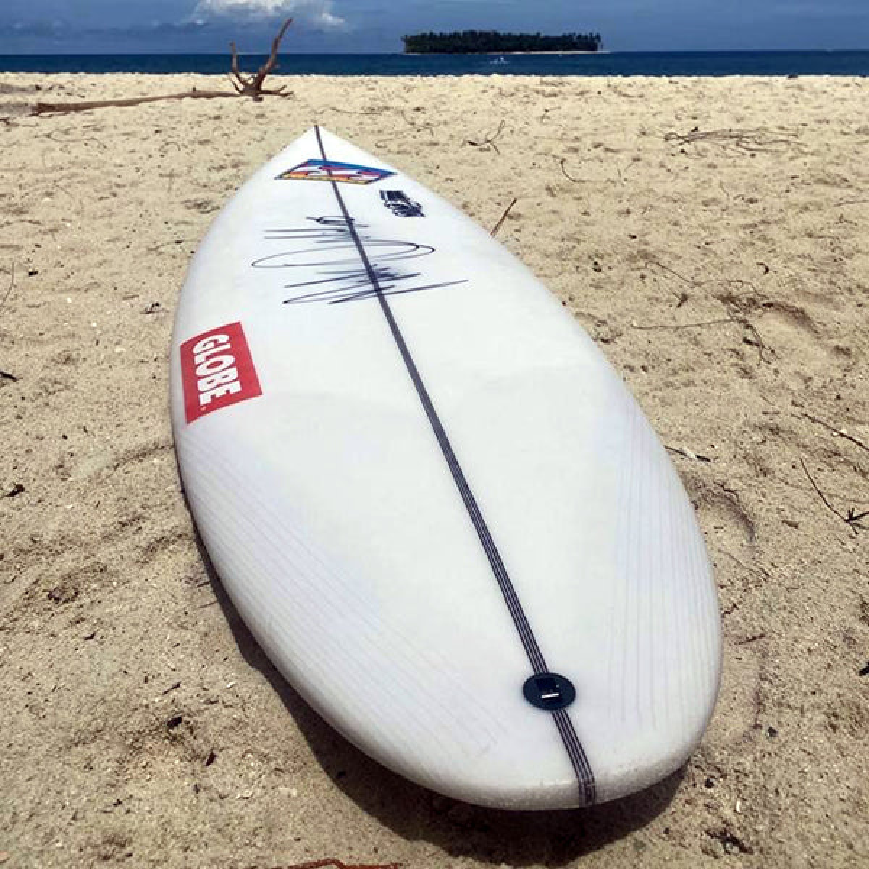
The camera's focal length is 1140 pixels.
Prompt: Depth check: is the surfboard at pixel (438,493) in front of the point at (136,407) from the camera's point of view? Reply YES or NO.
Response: YES

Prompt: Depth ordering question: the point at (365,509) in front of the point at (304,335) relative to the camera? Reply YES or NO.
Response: YES

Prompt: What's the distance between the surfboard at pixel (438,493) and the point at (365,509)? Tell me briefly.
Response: 3.1 inches

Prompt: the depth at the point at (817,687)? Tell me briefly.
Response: About 45.5 inches.

